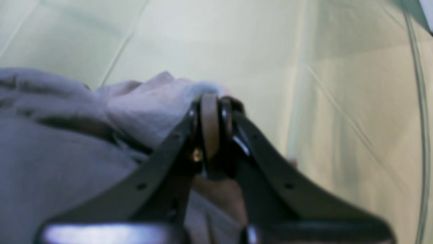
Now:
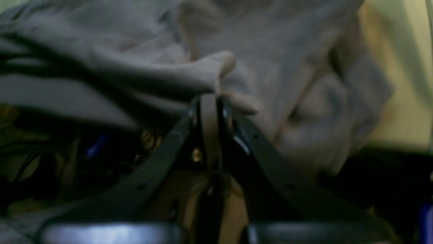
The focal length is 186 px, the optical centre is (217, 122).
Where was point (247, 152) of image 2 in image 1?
on the gripper
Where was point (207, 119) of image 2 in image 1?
moved
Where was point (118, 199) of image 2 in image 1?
on the gripper
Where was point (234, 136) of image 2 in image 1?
on the gripper
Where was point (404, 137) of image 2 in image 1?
out of view
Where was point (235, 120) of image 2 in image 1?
on the gripper
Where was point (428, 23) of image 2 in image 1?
out of view
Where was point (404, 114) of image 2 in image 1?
out of view
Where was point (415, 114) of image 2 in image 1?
out of view
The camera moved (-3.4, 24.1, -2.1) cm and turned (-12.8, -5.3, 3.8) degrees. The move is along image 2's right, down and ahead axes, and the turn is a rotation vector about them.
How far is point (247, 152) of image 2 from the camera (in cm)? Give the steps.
In image 1: it moves with the camera, so can't triangulate
Estimated depth ~ 7.8 cm
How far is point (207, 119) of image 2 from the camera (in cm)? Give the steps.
In image 1: it moved, so can't triangulate
Estimated depth ~ 10.1 cm
